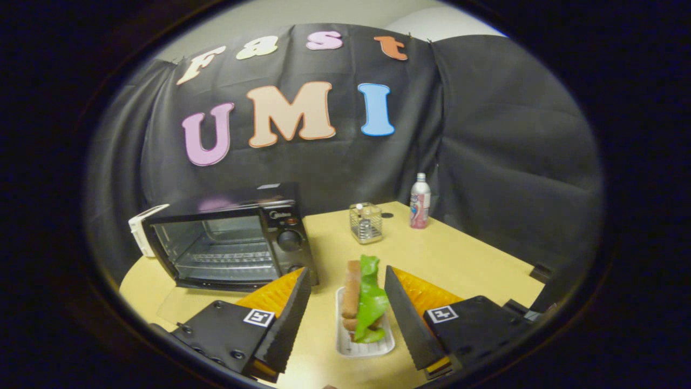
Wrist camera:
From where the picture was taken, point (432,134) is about 0.761m away.
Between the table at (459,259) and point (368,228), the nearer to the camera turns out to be the table at (459,259).
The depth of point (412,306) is 0.074m.
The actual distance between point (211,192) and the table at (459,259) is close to 0.920m.
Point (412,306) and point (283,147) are 0.705m apart.
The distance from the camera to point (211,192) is 0.600m.
